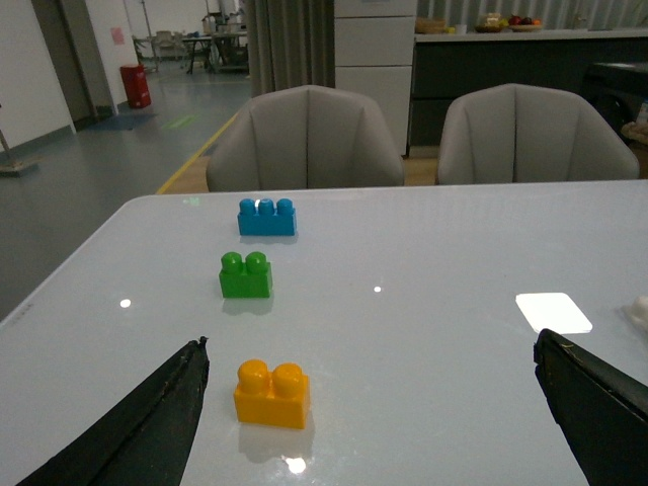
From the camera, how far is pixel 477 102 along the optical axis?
3.104 ft

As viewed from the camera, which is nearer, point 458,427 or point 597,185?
point 458,427

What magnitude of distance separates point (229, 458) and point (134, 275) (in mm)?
364

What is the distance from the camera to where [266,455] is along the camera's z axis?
0.349 meters

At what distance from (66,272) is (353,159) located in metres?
0.640

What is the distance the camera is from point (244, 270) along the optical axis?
0.530 meters

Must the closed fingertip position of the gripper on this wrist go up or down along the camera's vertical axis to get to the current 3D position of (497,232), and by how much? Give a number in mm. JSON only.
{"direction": "up", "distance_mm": 51}

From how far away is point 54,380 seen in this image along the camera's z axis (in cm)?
43.7

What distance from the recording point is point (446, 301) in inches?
21.05

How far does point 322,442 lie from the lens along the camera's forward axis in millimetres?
359

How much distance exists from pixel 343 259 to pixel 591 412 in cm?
55.4

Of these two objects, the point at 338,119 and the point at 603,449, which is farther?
the point at 338,119

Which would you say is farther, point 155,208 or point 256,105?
point 256,105

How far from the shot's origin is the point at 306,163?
3.241 feet

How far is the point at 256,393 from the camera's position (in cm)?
35.6

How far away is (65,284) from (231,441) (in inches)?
15.98

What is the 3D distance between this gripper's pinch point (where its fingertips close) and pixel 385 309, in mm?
432

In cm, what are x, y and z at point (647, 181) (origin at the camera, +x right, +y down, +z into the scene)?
(74.4, -15.5, 92.0)

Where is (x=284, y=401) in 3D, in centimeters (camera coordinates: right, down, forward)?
(-3.5, 13.3, 35.4)

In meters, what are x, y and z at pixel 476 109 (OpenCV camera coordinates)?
(0.359, -0.327, 0.946)

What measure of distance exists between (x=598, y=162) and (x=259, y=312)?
88.2 cm

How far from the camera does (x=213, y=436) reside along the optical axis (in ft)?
1.198

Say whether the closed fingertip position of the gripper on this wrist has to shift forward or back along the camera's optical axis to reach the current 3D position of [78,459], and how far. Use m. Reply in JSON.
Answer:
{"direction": "back", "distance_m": 0.037}

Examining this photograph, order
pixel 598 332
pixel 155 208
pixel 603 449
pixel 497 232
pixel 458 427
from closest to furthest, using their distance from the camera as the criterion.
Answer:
1. pixel 603 449
2. pixel 458 427
3. pixel 598 332
4. pixel 497 232
5. pixel 155 208

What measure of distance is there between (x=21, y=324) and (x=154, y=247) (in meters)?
0.223

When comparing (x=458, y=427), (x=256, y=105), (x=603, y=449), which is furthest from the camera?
(x=256, y=105)

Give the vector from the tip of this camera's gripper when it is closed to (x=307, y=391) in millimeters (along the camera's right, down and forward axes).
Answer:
(-24, 109, 269)
